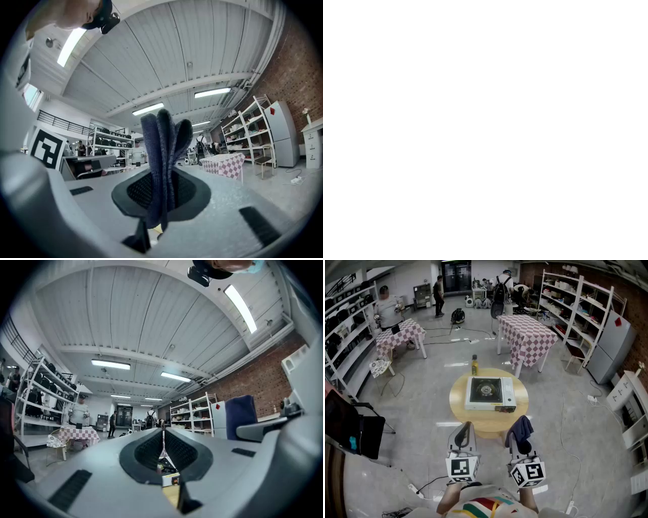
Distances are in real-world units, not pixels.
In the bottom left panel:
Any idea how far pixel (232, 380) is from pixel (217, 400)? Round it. 104cm
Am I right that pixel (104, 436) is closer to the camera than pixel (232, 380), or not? Nope
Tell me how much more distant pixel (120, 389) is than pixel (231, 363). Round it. 206cm
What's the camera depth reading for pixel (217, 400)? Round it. 286cm
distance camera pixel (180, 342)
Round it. 178cm
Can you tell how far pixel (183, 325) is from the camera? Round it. 136cm
